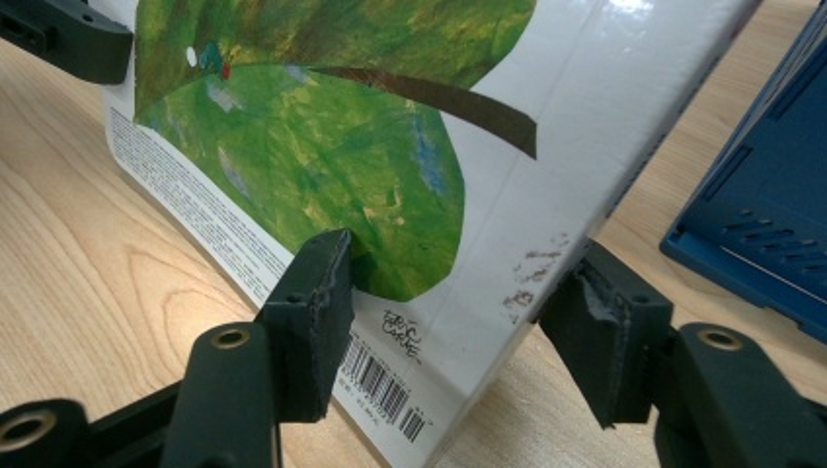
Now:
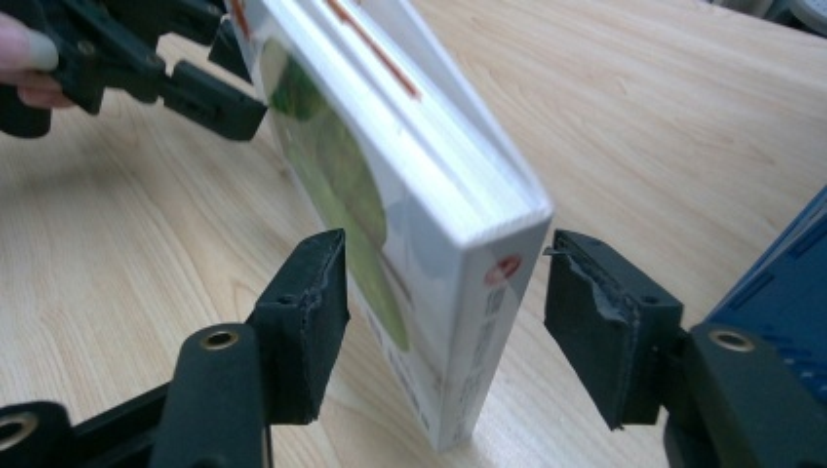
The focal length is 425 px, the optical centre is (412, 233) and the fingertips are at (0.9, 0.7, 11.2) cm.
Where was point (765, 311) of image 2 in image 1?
[742, 193]
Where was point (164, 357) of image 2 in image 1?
[37, 351]
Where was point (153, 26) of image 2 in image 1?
out of view
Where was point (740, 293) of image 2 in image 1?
[713, 179]
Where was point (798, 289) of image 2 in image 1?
[779, 158]
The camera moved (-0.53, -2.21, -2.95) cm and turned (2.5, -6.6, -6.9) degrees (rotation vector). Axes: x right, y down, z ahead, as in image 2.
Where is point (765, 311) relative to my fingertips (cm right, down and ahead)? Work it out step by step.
Match in image 1: (742, 193)
Lens distortion: small
Corrected for the turn = (742, 193) rotated by (-2.5, 6.6, 6.9) degrees = (830, 256)
Shift in x = 830 - 765 = 65 px
Pixels from centre = 830 - 412 = 418 px
Depth = (focal length × move right - pixels from centre × move ahead) / shift = (425 × (-0.53) - 418 × (-2.95)) / 65 = (-225.25 - (-1233.1)) / 65 = 1007.85 / 65 = 15.5 cm
Right of the camera ≈ 13.1 cm
Down from the camera ≈ 2.8 cm
From the fingertips = (right, down, depth) - fingertips = (13.1, 2.8, 15.5) - (0.9, 0.7, 11.2) = (12.2, 2.1, 4.3) cm
Would closing now pinch that exact spot? no
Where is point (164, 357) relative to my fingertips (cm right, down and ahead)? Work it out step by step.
Match in image 1: (37, 351)
Lens distortion: small
Corrected for the turn = (37, 351) rotated by (-2.5, 6.6, 6.9) degrees = (102, 320)
Shift in x = 102 - 164 = -62 px
Pixels from centre = 102 - 412 = -310 px
Depth = (focal length × move right - pixels from centre × move ahead) / shift = (425 × (-0.53) - (-310) × (-2.95)) / (-62) = (-225.25 - 914.5) / (-62) = -1139.75 / (-62) = 18.4 cm
Right of the camera = (x - centre x) × depth / focal length = (164 - 412) × 18.4 / 425 = -10.7 cm
Down from the camera = (y - centre y) × depth / focal length = (357 - 233) × 18.4 / 425 = 5.4 cm
From the fingertips = (right, down, depth) - fingertips = (-10.7, 5.4, 18.4) - (0.9, 0.7, 11.2) = (-11.6, 4.7, 7.2) cm
Would closing now pinch that exact spot? no
